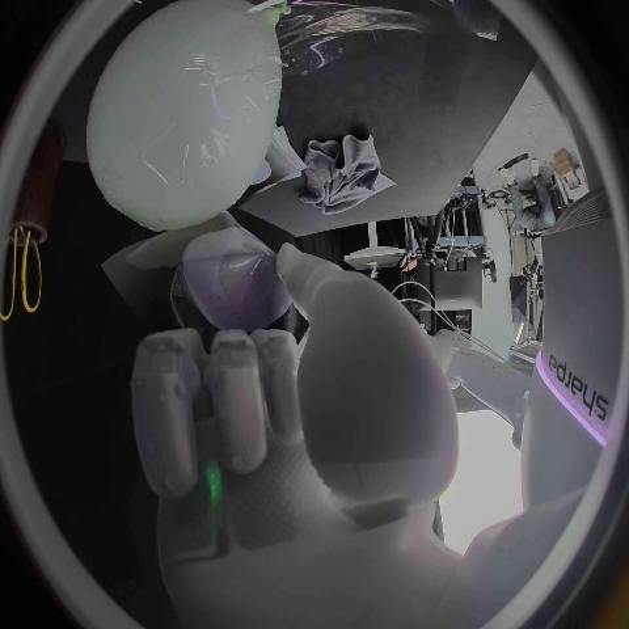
Find the distance between the spot at pixel (418, 264) and the camera. In millimetres, please. Tell me briefly. -> 1234 mm, roughly.
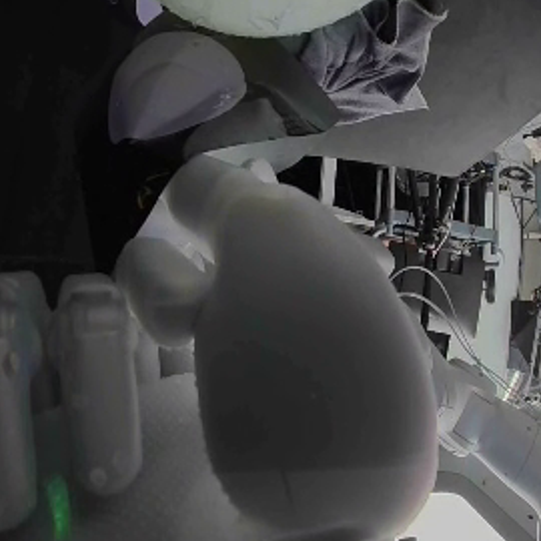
Find the distance between the spot at pixel (357, 111) and the camera. In millimetres, please. Tell me briefly. -> 423 mm, roughly.
